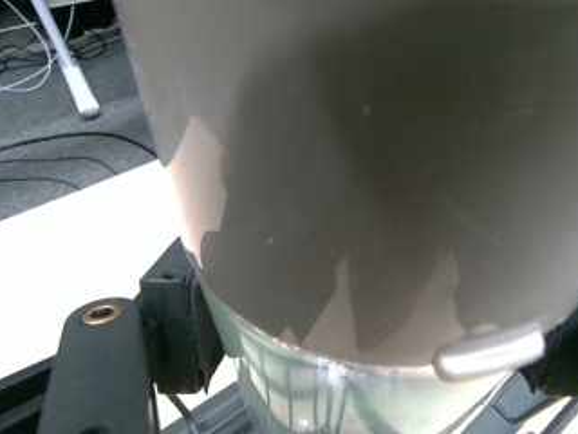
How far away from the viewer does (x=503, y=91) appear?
1.35 inches

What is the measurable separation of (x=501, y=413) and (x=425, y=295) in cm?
12.0

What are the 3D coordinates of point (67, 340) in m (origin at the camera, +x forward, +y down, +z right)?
(0.066, 0.020, -0.036)

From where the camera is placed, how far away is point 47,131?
4.876 ft

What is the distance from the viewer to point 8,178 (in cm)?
132.5

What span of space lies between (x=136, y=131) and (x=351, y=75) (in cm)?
156.8

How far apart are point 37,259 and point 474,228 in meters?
0.311

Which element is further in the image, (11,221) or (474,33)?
(11,221)

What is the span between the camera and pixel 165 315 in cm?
7.7

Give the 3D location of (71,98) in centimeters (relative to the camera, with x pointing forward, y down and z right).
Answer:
(162.8, -46.9, -85.8)

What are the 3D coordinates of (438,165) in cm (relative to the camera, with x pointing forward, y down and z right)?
(3.9, -0.5, 1.5)

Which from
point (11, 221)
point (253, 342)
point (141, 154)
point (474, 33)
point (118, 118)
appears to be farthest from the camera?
point (118, 118)

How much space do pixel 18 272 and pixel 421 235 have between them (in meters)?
0.306

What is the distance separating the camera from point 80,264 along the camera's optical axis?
28.0 cm

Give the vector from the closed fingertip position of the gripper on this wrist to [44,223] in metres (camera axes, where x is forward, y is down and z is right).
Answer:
(0.195, -0.003, -0.201)

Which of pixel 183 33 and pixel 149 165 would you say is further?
pixel 149 165

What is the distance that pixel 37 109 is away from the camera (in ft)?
5.190

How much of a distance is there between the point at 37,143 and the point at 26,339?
1.430m

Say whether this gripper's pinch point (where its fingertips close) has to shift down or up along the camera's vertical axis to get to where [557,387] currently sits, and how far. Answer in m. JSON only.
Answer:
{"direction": "down", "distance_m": 0.027}

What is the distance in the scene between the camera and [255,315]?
63 mm

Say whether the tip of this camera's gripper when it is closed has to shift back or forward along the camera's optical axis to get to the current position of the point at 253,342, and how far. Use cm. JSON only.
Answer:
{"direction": "back", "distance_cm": 4.4}

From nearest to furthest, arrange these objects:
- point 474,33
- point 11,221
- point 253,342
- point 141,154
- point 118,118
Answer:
point 474,33, point 253,342, point 11,221, point 141,154, point 118,118

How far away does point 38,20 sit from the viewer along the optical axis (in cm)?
175.4

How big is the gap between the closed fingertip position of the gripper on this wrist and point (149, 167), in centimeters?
27.4

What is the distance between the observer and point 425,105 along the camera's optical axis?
1.41 inches

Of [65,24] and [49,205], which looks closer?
[49,205]

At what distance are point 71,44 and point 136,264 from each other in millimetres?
1986
